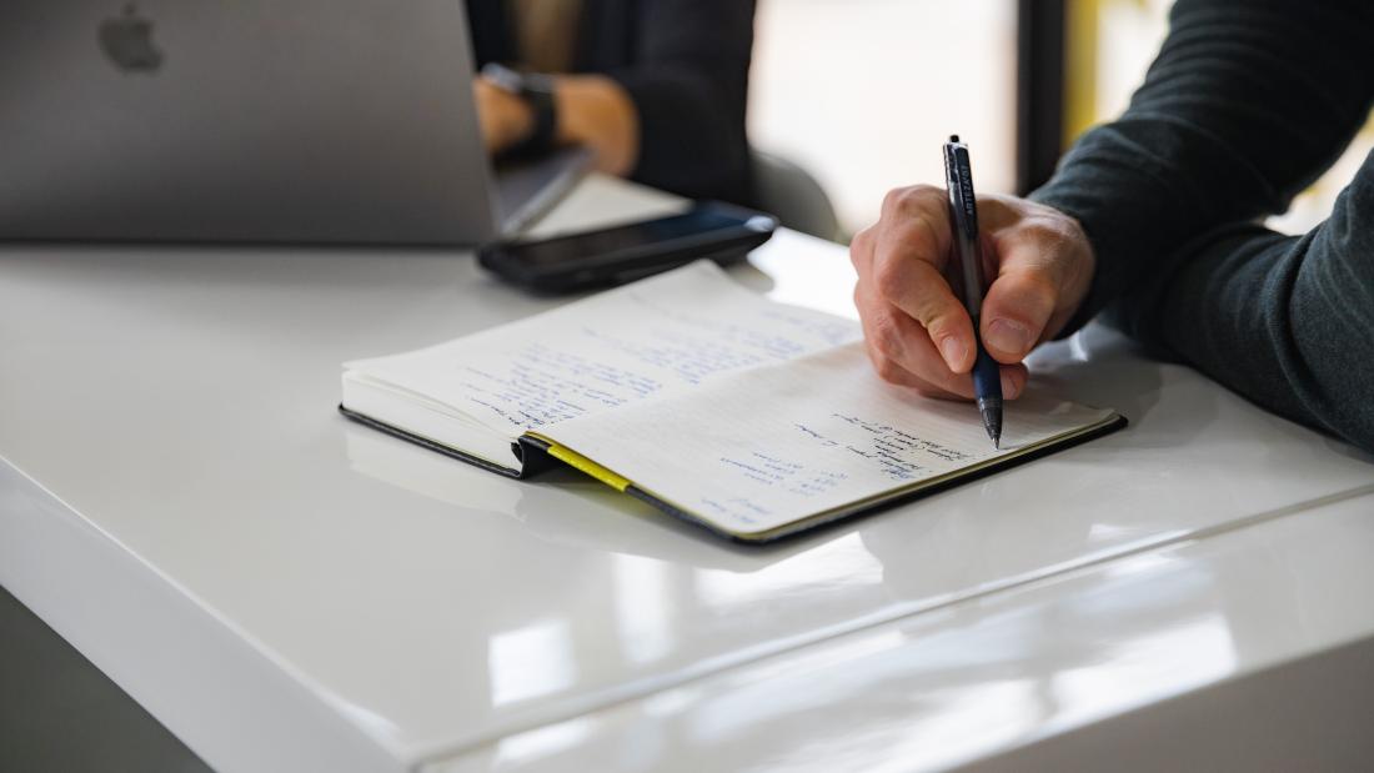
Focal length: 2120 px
In this picture, how far from the camera is the black smartphone seen at <631, 249>? Use cm.
Answer:
About 108.3 cm.
Going by actual dimensions, which is the bigger object here, the black smartphone seen at <631, 249> or the black ballpoint pen seen at <972, 280>?
Answer:
The black smartphone.
Estimate depth: the black wristwatch seen at <535, 100>. Use cm.
Answer:
About 144.7 cm.
